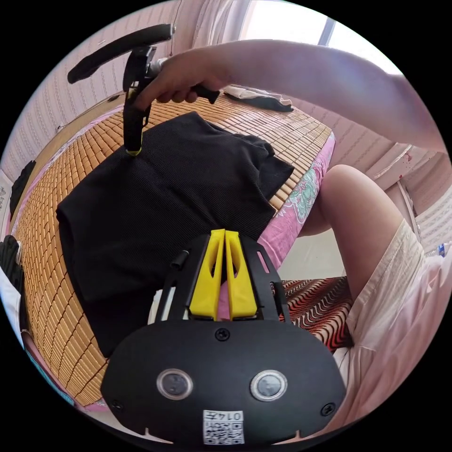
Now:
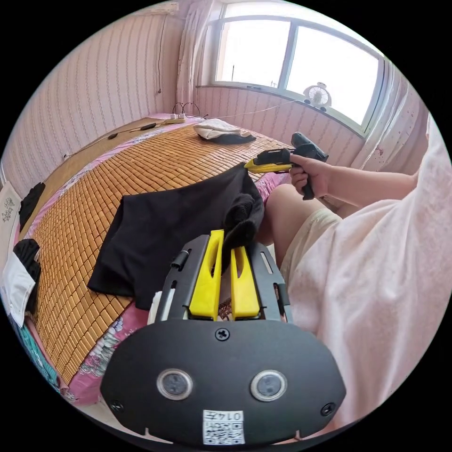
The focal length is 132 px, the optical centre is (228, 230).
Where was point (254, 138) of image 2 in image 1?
[291, 109]
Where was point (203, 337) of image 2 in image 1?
on the gripper
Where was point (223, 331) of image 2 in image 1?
on the gripper
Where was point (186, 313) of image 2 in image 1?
on the gripper
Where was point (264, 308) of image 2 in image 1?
on the gripper
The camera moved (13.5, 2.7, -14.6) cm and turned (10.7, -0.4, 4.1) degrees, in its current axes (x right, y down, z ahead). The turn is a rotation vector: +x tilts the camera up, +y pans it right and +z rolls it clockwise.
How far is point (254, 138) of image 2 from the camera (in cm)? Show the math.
Same point in image 1: (291, 109)
Lens distortion: too large to triangulate
Estimated depth ≈ 75.8 cm
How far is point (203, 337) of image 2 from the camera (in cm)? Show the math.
Same point in image 1: it moves with the camera, so can't triangulate
Estimated depth ≈ 4.4 cm
